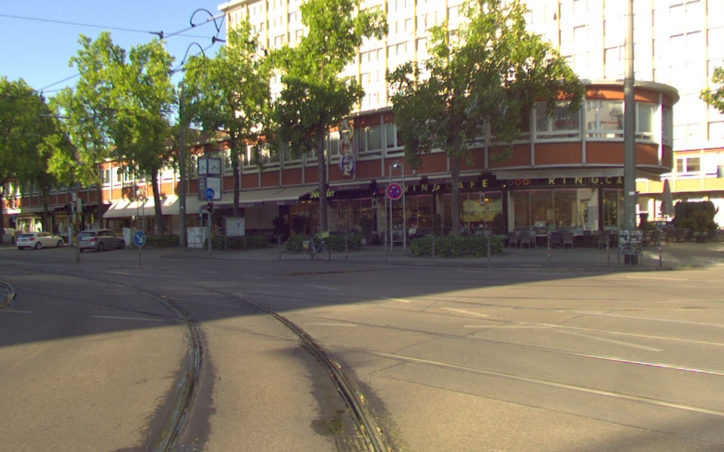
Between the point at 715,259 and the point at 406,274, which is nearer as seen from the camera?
the point at 406,274

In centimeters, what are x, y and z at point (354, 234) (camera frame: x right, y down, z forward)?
(-52, 54, 3915)

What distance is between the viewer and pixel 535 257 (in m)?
26.0

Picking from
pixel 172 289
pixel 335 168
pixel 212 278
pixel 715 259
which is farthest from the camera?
pixel 335 168

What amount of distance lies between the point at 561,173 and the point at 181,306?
76.5 ft

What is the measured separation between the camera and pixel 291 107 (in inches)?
1258

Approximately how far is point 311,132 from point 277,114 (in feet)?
9.46

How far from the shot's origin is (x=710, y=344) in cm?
751

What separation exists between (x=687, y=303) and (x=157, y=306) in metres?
9.98

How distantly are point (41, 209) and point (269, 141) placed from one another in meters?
32.1

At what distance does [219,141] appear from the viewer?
3990 cm

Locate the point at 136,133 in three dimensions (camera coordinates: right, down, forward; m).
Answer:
(-15.17, -6.05, 39.38)

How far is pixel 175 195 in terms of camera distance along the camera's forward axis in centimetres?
4949

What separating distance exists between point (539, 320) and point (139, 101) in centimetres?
3719

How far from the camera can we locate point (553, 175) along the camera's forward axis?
3038 centimetres

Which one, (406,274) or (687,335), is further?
(406,274)

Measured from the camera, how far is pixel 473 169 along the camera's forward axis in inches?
1230

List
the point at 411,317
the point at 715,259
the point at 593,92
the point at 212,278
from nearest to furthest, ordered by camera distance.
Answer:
the point at 411,317, the point at 212,278, the point at 715,259, the point at 593,92

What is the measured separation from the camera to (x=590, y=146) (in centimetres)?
2923

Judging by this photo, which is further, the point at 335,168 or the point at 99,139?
the point at 99,139

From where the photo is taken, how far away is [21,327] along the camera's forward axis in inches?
376

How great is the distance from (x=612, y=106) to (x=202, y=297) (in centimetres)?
2389

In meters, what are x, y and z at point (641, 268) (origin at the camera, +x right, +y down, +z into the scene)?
(9.46, 1.41, 20.67)
